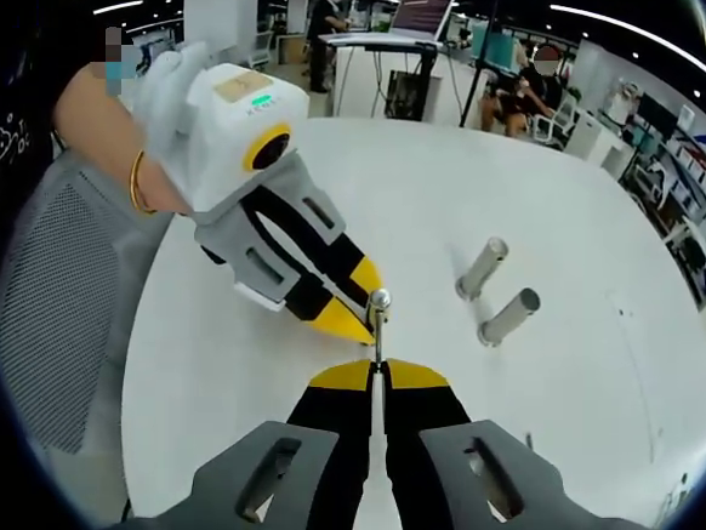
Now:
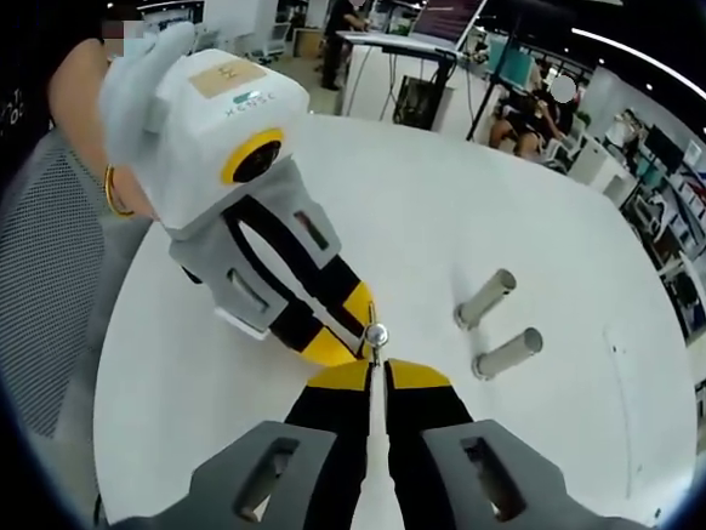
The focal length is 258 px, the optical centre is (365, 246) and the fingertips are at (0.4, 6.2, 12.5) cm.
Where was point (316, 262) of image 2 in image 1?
[324, 239]
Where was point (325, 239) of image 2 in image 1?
[331, 220]
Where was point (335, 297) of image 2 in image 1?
[342, 271]
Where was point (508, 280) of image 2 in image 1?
[500, 247]
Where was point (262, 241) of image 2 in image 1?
[274, 225]
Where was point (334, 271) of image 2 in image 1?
[340, 247]
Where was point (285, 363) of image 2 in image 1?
[300, 337]
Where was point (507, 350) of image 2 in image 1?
[508, 313]
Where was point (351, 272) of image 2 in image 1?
[355, 248]
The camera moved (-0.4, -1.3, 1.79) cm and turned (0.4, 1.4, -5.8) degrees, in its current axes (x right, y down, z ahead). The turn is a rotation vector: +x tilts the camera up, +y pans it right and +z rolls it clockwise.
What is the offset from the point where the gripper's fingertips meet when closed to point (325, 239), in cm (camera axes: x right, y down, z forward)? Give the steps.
Same point in image 1: (331, 220)
Lens distortion: small
Corrected for the turn = (331, 220) rotated by (-0.4, -1.4, 5.8) degrees = (327, 218)
Disparity in y = 218 − 239 = -21 px
Pixels from centre = 218 − 246 = -28 px
Depth = (focal length × move down − pixels from centre × move ahead) ÷ disparity = (258 × (-1.3) − (-28) × 1.79) ÷ (-21) = (-335.4 − (-50.12)) ÷ (-21) = -285.28 ÷ (-21) = 13.6 cm
Right of the camera = (x − centre x) × depth ÷ focal length = (325 − 365) × 13.6 ÷ 258 = -2.1 cm
Down from the camera = (y − centre y) × depth ÷ focal length = (239 − 246) × 13.6 ÷ 258 = -0.4 cm
From the fingertips = (right, down, depth) − fingertips = (-2.1, -0.4, 13.6) − (0.4, 6.2, 12.5) = (-2.5, -6.6, 1.1) cm
Between the fingers? no
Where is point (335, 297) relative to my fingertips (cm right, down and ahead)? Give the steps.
Same point in image 1: (342, 271)
Lens distortion: small
Corrected for the turn = (342, 271) rotated by (-0.4, -1.4, 5.8) degrees = (333, 270)
Disparity in y = 270 − 297 = -27 px
Pixels from centre = 270 − 246 = 24 px
Depth = (focal length × move down − pixels from centre × move ahead) ÷ disparity = (258 × (-1.3) − 24 × 1.79) ÷ (-27) = (-335.4 − 42.96) ÷ (-27) = -378.36 ÷ (-27) = 14.0 cm
Right of the camera = (x − centre x) × depth ÷ focal length = (335 − 365) × 14.0 ÷ 258 = -1.6 cm
Down from the camera = (y − centre y) × depth ÷ focal length = (297 − 246) × 14.0 ÷ 258 = 2.8 cm
From the fingertips = (right, down, depth) − fingertips = (-1.6, 2.8, 14.0) − (0.4, 6.2, 12.5) = (-2.0, -3.4, 1.5) cm
Between the fingers? no
